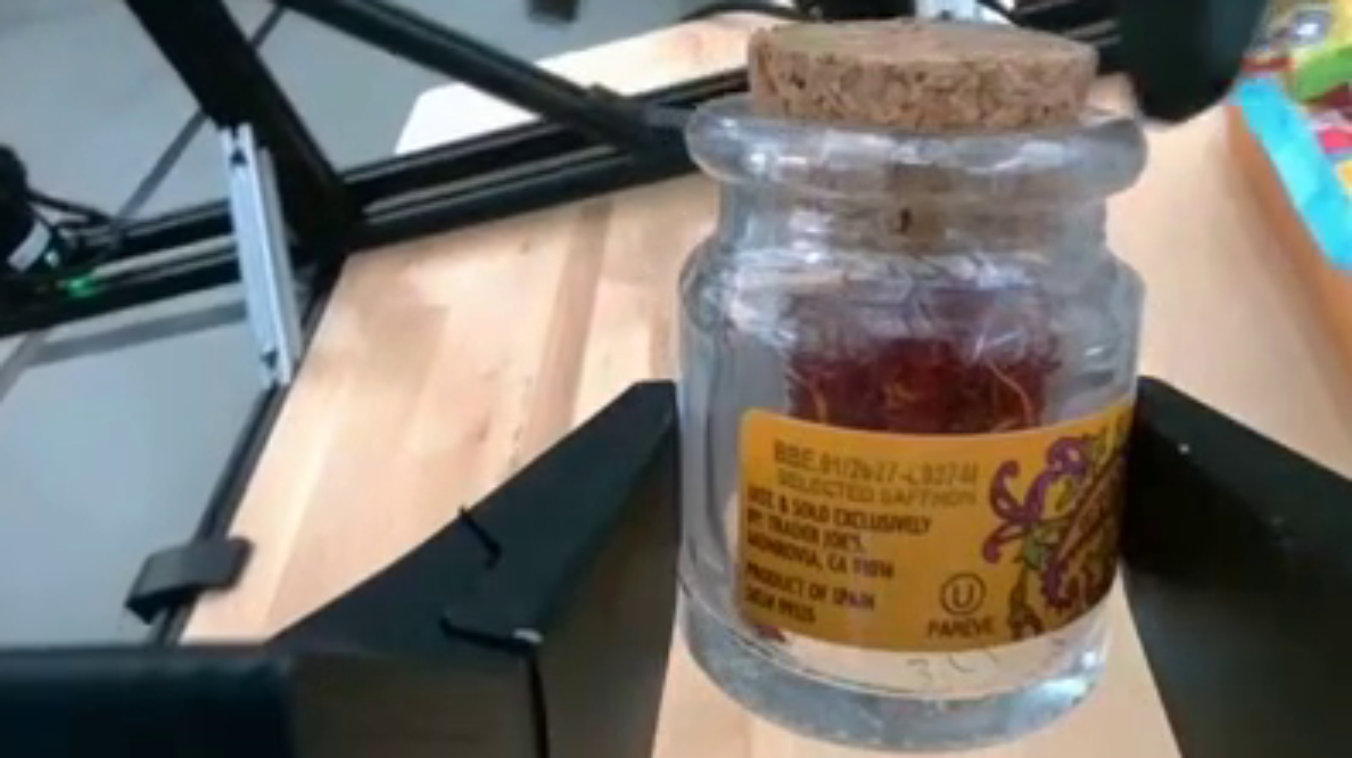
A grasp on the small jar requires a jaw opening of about 37 mm.
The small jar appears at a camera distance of 84 mm.
